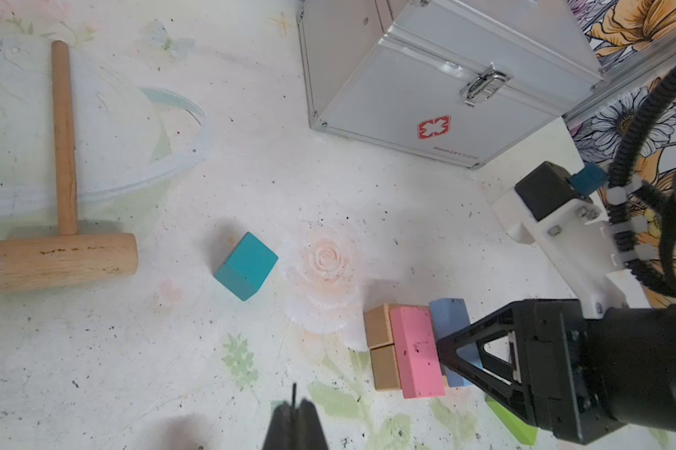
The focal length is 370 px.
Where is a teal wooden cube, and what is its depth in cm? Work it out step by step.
Location: (240, 273)
Edge pixels: (229, 290), (264, 245)
Span in the image = sqrt((264 - 229)^2 + (290 - 245)^2) = 57 px
Actual span ≈ 3.9 cm
Depth = focal length * actual span / span in the image = 370 * 3.9 / 57 = 25.3 cm
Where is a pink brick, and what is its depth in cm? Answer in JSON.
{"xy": [422, 380], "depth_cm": 26.8}
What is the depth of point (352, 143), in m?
0.406
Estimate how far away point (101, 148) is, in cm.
27.8
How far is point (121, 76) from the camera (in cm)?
31.0
